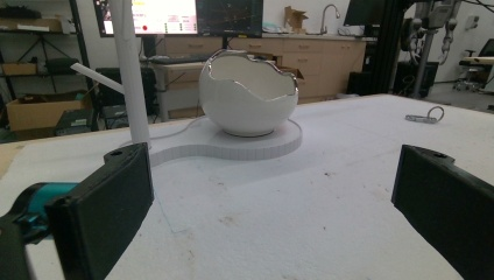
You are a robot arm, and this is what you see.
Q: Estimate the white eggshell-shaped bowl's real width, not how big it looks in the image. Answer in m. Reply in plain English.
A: It's about 0.12 meters across.
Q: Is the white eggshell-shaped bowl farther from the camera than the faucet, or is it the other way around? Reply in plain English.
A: The faucet is deeper.
